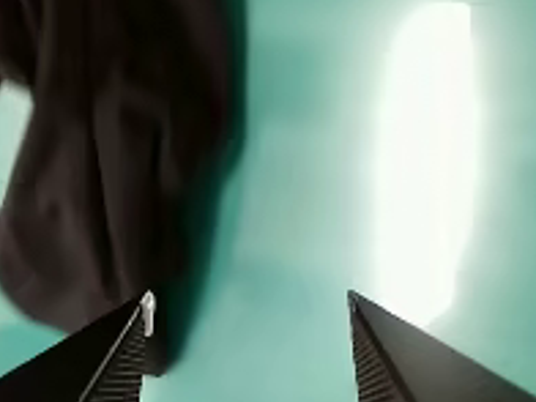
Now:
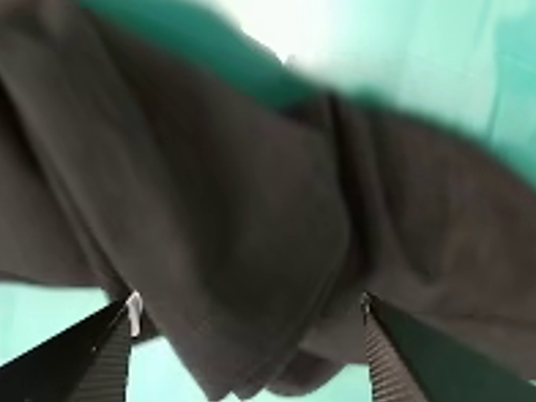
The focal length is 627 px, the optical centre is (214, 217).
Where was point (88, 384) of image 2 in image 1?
on the gripper
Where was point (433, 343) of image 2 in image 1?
on the gripper
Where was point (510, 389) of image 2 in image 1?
on the gripper
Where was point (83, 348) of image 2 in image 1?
on the gripper
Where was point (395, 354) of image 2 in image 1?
on the gripper
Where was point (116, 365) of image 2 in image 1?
on the gripper
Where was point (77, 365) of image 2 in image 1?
on the gripper
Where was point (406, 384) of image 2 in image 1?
on the gripper
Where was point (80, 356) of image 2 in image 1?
on the gripper
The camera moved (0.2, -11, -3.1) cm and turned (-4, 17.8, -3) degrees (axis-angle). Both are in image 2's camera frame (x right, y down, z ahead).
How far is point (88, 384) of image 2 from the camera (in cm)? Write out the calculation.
Same point in image 1: it moves with the camera, so can't triangulate
Depth by eye ≈ 12.6 cm
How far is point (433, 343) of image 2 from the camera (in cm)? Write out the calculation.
Same point in image 1: it moves with the camera, so can't triangulate
Depth by eye ≈ 13.8 cm
